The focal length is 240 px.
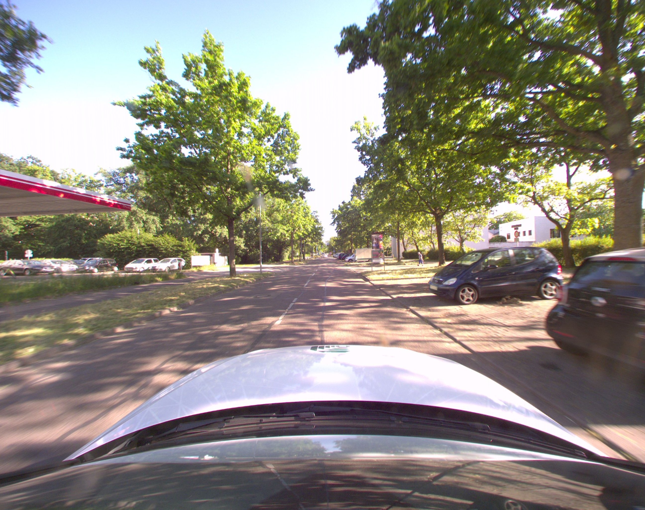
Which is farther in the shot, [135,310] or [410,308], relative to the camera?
[135,310]

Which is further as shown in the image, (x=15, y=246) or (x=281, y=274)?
(x=15, y=246)

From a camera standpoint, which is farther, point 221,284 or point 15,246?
point 15,246

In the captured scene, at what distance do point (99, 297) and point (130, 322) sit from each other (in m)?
5.92

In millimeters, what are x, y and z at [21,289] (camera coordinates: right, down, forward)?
(-12308, 1426, 9732)

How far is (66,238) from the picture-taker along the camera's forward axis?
146 feet

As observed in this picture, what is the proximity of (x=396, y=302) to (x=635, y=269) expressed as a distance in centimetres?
552

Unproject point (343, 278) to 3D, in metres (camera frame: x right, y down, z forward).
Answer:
(1.05, 1.58, 15.73)

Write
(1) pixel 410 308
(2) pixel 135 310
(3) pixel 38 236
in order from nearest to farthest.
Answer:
(1) pixel 410 308
(2) pixel 135 310
(3) pixel 38 236

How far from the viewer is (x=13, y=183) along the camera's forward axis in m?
10.9

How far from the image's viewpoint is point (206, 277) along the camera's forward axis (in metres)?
18.4

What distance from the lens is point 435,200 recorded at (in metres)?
16.7

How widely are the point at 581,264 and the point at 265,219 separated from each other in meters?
45.5

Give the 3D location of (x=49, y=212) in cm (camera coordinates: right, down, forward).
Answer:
(-1971, -292, 1717)

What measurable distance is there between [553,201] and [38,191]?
29.3m

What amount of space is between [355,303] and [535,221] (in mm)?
70530

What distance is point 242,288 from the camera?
13206 mm

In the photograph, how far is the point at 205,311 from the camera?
293 inches

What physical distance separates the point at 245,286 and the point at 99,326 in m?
8.35

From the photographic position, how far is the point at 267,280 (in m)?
16.7

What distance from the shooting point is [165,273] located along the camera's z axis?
1794 centimetres

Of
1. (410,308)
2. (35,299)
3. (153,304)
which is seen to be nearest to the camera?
(410,308)

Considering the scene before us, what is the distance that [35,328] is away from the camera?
5721 mm
